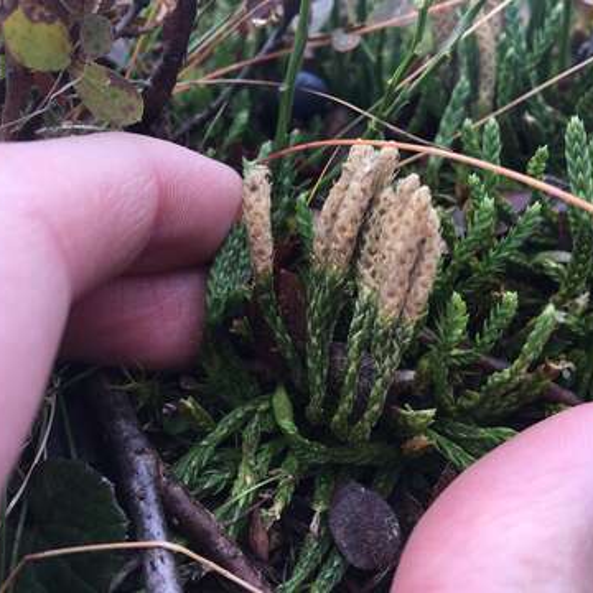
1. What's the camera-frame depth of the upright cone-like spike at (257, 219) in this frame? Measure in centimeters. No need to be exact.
About 18 cm.
